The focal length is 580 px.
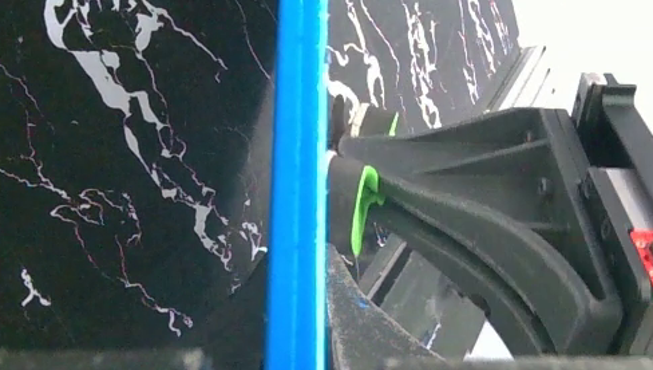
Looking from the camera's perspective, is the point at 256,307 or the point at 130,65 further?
the point at 130,65

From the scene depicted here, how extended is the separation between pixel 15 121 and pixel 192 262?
0.094 meters

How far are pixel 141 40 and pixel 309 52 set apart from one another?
19.5cm

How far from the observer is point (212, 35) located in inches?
10.72

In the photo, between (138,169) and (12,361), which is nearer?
(12,361)

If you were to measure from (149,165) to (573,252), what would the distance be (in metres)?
0.164

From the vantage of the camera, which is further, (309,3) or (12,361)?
(309,3)

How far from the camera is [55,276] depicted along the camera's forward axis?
20.2cm

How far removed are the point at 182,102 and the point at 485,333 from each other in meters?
0.384

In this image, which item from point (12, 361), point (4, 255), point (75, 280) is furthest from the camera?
point (75, 280)

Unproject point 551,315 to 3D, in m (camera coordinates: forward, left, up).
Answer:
(0.159, -0.061, -0.036)

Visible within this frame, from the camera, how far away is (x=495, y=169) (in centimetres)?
20.6

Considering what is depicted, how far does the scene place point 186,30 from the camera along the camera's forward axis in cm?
26.0

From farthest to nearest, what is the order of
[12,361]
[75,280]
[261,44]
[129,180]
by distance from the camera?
[261,44] → [129,180] → [75,280] → [12,361]

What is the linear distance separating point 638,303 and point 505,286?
1.93 inches

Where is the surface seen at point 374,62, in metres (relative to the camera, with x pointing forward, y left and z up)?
(0.394, -0.032, 0.083)

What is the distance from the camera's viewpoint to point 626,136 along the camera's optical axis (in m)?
0.180

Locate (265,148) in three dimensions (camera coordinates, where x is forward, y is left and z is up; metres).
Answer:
(0.298, 0.031, 0.019)

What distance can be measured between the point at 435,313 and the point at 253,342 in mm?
386

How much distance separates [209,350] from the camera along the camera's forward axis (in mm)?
79

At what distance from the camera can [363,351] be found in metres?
0.079

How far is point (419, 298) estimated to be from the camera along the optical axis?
1.413ft

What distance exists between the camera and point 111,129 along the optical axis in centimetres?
22.5
